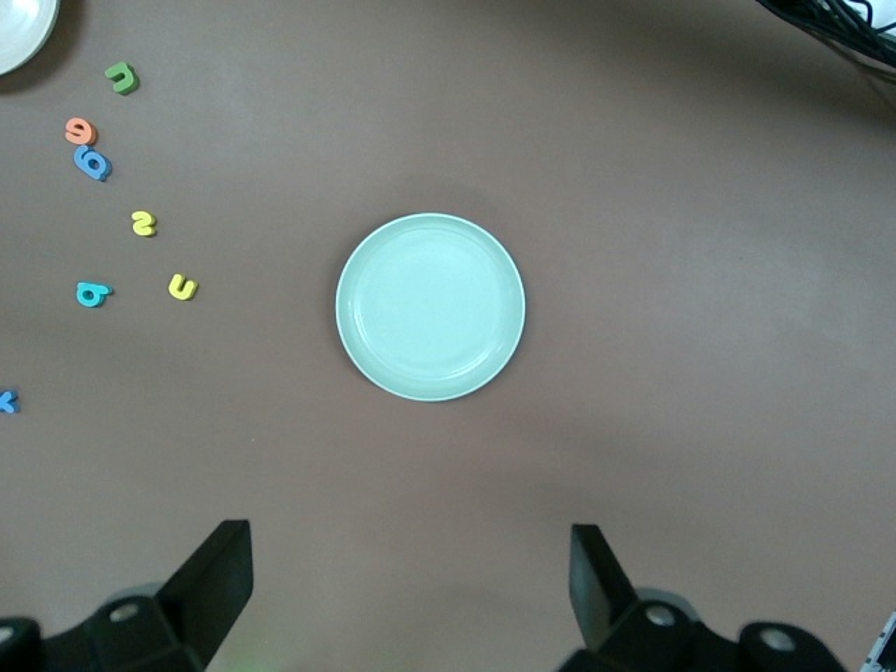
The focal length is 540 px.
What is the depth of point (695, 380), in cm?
61.9
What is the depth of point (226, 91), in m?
0.549
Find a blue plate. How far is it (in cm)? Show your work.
Pixel: (430, 300)
Opposite edges: (336, 307), (524, 307)
Apparent span = 524 - 336 = 188 px
True span ≈ 19.9 cm
Distance from the camera = focal length × true span / apparent span = 540 × 19.9 / 188 = 57.2 cm
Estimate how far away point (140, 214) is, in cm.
56.1
